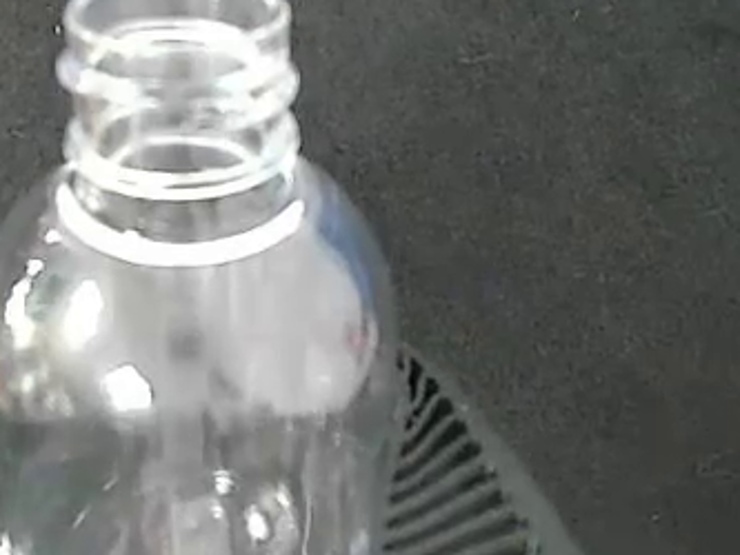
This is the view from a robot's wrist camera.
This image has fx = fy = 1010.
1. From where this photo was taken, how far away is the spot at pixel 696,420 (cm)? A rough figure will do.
That's 20cm.
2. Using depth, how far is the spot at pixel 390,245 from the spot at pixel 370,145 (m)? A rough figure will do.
Roughly 0.02m in a straight line.
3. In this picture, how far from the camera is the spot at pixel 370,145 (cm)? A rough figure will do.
Somewhere near 22cm.
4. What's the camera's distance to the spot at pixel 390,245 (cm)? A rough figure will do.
Maybe 21cm.
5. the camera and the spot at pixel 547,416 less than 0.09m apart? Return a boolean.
False
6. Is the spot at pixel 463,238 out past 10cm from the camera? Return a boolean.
True
